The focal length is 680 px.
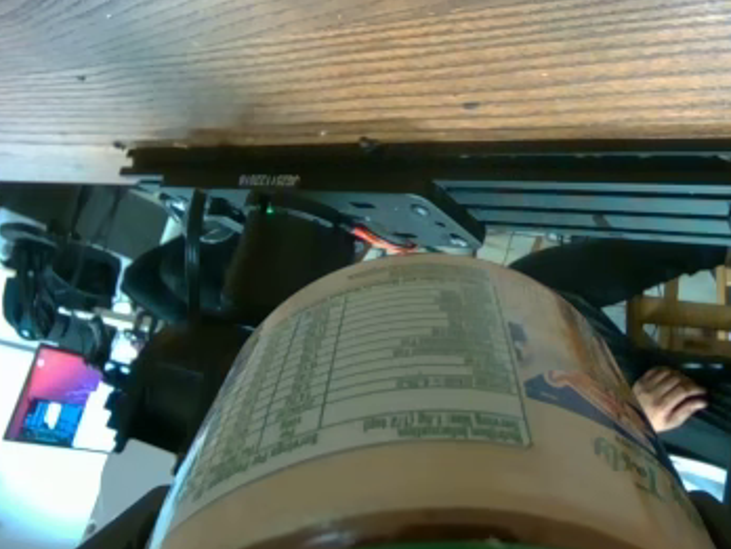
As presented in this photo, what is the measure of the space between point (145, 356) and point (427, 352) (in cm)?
28.5

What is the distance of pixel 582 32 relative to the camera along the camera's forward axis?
0.207 meters

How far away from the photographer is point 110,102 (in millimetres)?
408

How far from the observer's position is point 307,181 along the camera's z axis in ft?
1.183

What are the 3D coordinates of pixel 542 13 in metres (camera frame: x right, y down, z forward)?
(0.055, -0.080, 0.204)

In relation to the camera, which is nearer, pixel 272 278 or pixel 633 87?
pixel 633 87

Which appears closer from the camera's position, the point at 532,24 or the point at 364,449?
the point at 364,449

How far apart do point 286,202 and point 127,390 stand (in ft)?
0.397

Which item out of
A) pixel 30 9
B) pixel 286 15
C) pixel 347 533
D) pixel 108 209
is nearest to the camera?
pixel 347 533

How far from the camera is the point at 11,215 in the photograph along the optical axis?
331.2 cm

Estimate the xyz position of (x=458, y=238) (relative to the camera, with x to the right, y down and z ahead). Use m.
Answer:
(0.050, -0.019, 0.353)

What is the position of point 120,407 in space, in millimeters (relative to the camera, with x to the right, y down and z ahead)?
(-114, 63, 338)

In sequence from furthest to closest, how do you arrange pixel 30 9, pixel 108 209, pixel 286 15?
pixel 108 209
pixel 30 9
pixel 286 15

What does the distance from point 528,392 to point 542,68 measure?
0.184m

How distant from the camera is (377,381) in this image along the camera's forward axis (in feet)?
0.260

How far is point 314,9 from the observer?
0.245 metres

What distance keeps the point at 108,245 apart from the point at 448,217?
307.4 centimetres

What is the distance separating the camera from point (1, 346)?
393.9 cm

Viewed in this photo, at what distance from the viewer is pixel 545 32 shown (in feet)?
0.699

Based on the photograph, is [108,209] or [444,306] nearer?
[444,306]

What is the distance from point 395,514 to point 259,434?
23 mm

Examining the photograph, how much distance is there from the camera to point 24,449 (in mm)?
3993
